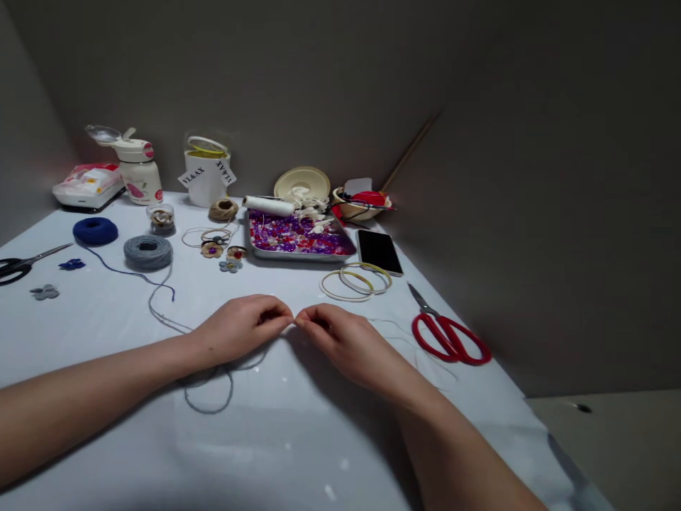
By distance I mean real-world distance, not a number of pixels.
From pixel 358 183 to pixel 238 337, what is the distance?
23.14 inches

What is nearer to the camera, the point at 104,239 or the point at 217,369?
the point at 217,369

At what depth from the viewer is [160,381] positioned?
0.16 m

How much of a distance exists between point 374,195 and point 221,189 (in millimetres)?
362

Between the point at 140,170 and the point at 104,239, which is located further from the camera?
the point at 140,170

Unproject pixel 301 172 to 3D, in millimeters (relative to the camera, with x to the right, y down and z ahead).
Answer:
(-90, -279, 580)

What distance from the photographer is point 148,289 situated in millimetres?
261

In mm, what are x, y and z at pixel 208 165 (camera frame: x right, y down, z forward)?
(-262, -261, 419)

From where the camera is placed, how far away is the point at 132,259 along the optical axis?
0.26 m

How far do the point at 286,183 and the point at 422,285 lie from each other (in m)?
0.41

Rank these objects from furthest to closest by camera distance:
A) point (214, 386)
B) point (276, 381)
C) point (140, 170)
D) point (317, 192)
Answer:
point (317, 192) → point (140, 170) → point (276, 381) → point (214, 386)

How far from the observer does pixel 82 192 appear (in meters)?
0.30

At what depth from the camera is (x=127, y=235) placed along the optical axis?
0.33 metres

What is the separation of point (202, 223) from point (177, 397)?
0.40m

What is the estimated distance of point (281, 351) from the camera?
286 mm

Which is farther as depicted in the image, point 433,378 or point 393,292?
point 393,292

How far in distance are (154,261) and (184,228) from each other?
6.20 inches

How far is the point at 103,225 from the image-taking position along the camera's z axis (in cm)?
27.7

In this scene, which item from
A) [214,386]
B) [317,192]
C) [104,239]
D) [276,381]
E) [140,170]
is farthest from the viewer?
[317,192]

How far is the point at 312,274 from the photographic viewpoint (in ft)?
1.40

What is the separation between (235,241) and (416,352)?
35.8 centimetres

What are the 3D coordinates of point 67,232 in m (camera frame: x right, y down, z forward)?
(-0.504, -0.061, 0.269)

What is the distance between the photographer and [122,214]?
1.209 feet
